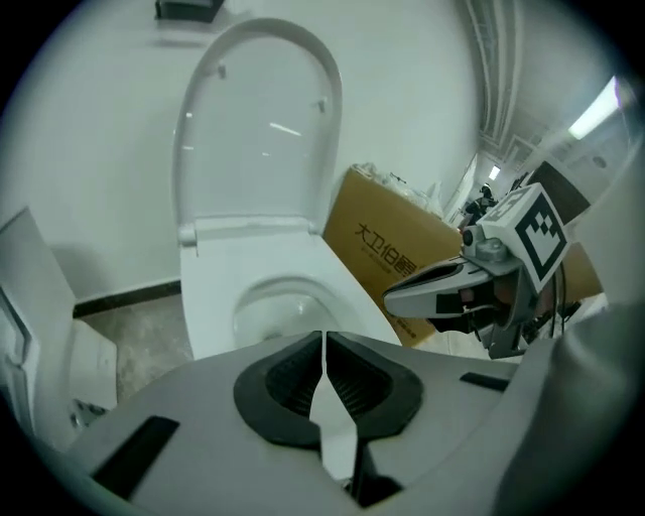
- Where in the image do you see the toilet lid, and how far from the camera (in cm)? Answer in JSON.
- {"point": [259, 122], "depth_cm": 25.9}
